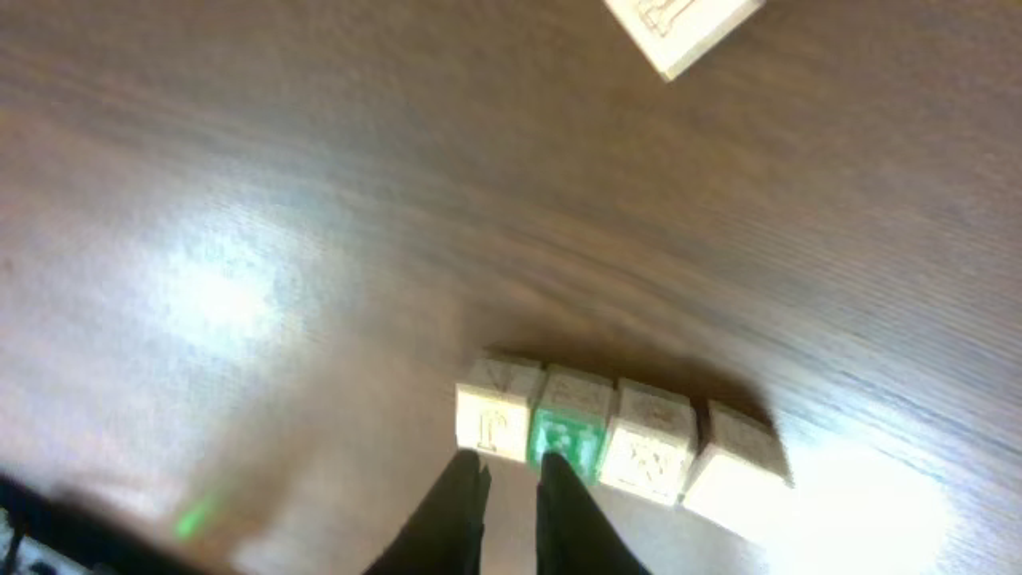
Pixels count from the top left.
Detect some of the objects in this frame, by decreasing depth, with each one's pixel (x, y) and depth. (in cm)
- white wooden block: [495, 401], 20.9 cm
- green and white block: [574, 409], 20.6 cm
- white wooden block: [652, 448], 19.6 cm
- white wooden block: [740, 483], 19.1 cm

